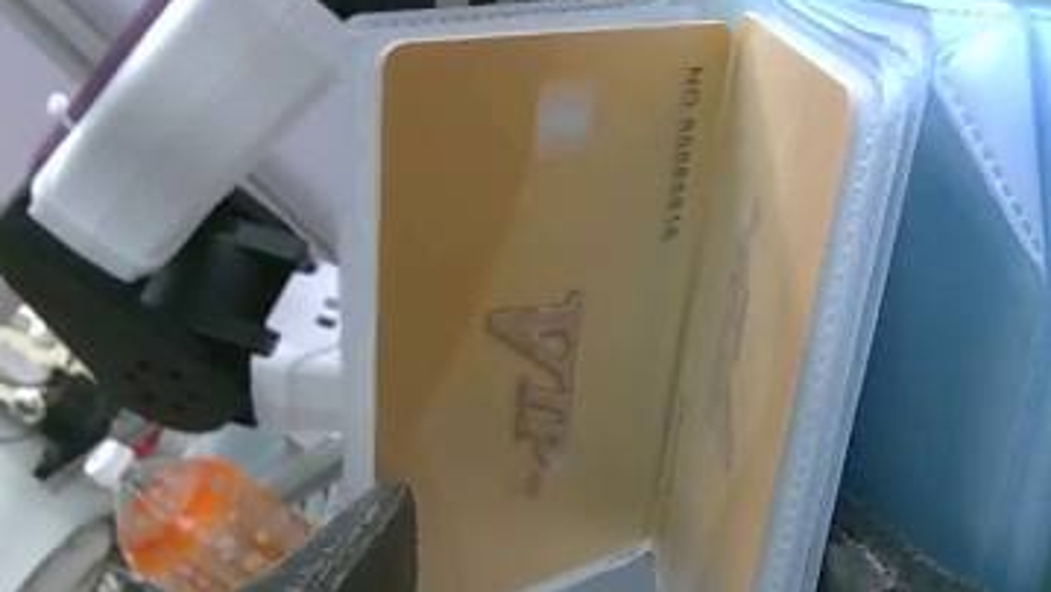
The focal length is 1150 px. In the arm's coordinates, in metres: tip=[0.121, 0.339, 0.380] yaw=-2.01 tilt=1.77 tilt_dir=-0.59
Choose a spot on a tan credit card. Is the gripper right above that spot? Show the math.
Tan credit card: at (548, 156)
Going straight down, the gripper lands: below the picture
Gap right in the picture ≈ 0.019 m
Gap up in the picture ≈ 0.019 m
Picture right, in the arm's axes = (cos(yaw), sin(yaw)) = (cos(-2.01), sin(-2.01)) = (-0.425, -0.905)
Picture up, in the arm's axes = (-sin(yaw), cos(yaw)) = (0.905, -0.425)
Move = gap right * picture right + gap up * picture up = 0.019 * (-0.425, -0.905) + 0.019 * (0.905, -0.425) = (0.009, -0.025) m
Target = tip + move = (0.121, 0.339) + (0.009, -0.025) = (0.130, 0.314) m
Length of the move = sqrt(0.009^2 + (-0.025)^2) = 0.027 m
Lined up (within 0.02 m)? 0.027 >= 0.02, so no
